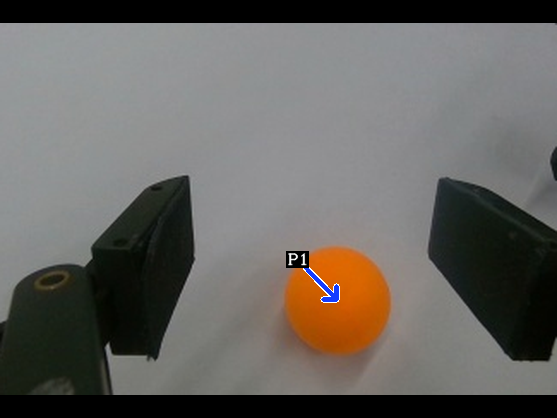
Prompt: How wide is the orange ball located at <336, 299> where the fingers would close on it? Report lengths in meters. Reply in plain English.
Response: 0.038 metres wide.

